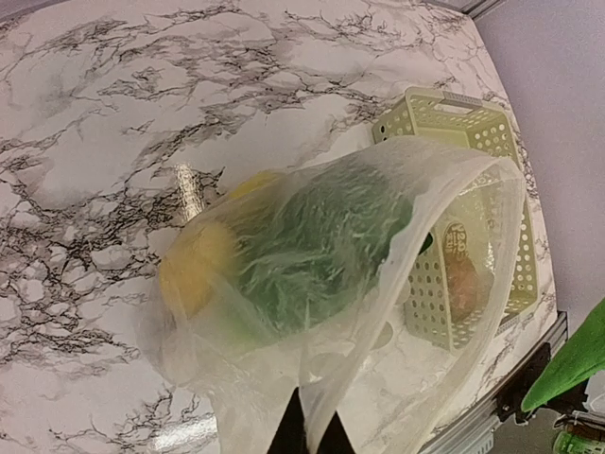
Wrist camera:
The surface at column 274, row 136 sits 33.1 centimetres from the camera.
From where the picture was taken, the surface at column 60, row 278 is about 23.5 centimetres away.
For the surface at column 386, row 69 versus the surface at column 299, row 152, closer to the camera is the surface at column 299, row 152.
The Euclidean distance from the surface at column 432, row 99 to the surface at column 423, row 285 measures 20.8 centimetres.
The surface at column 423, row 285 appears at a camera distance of 31.5 centimetres.
